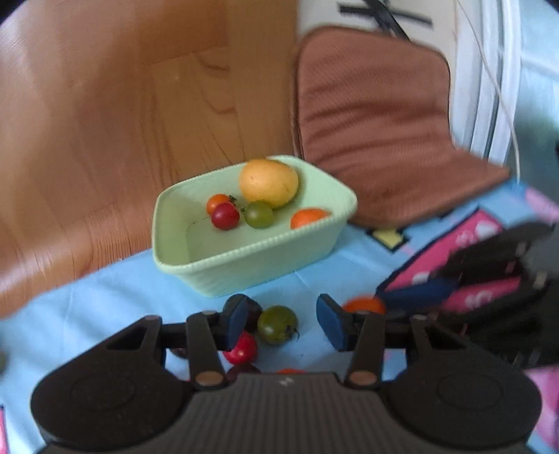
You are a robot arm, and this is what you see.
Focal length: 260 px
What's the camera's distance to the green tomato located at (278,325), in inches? 6.3 inches.
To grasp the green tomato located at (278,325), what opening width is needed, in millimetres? 27 millimetres.
